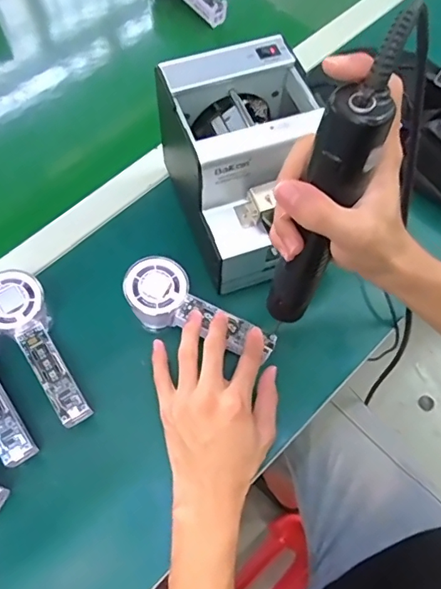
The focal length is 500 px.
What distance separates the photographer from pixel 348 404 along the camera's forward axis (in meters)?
0.672

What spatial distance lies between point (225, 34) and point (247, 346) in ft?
1.684

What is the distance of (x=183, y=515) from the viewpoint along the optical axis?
1.274ft

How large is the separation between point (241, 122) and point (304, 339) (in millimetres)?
210

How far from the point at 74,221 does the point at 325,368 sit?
32.5 centimetres

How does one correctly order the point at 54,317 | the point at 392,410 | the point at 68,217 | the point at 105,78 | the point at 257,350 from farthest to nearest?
the point at 392,410 > the point at 105,78 > the point at 68,217 > the point at 54,317 > the point at 257,350

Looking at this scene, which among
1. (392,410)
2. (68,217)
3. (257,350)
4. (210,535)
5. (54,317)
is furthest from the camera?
(392,410)

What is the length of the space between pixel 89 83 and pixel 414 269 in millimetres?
511

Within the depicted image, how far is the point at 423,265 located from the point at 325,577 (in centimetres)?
41.0

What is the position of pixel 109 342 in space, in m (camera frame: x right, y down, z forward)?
(-0.115, 0.049, 0.514)

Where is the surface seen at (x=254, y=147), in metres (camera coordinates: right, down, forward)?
(0.028, -0.122, 0.417)

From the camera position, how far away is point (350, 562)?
566 mm

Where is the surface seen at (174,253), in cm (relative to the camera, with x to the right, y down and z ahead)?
(-4.9, -4.4, 53.2)

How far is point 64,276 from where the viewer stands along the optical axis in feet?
1.659

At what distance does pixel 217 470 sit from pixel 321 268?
6.98 inches

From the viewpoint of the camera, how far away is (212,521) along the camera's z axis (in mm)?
382

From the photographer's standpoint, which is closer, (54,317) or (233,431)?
(233,431)

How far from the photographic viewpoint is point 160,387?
0.438 metres

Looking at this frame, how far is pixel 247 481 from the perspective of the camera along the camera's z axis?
396mm

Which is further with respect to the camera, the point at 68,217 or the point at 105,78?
the point at 105,78

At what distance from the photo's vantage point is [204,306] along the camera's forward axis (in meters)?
0.471

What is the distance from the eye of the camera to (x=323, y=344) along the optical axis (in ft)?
1.588

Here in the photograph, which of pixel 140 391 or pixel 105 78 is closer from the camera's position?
pixel 140 391
